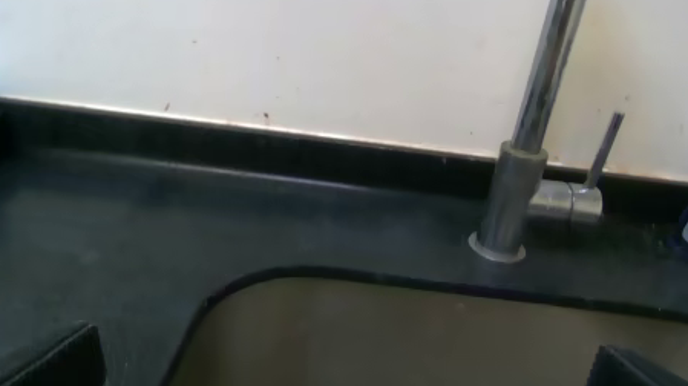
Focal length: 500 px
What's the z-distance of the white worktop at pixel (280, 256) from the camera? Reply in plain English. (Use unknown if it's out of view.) unknown
Distance of the spot at (279, 236) relative to the spot at (270, 120)? Reply in plain English. Looks like 13.7 cm.
Say the depth of the spot at (305, 91). Reply in plain English. It's 49.5 cm away.
distance camera the faucet at pixel (555, 86)
Reply in plain English. (Use unknown if it's out of view.) It's about 36.6 cm away.
